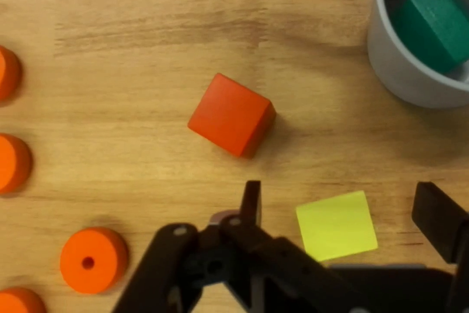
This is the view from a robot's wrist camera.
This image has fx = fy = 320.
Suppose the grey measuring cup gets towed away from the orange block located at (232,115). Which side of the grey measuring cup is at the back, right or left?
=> Left
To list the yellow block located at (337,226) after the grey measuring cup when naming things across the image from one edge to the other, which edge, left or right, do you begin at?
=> Right
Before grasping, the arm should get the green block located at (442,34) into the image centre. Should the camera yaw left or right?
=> Right
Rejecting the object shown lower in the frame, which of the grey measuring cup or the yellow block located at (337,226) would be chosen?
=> The grey measuring cup
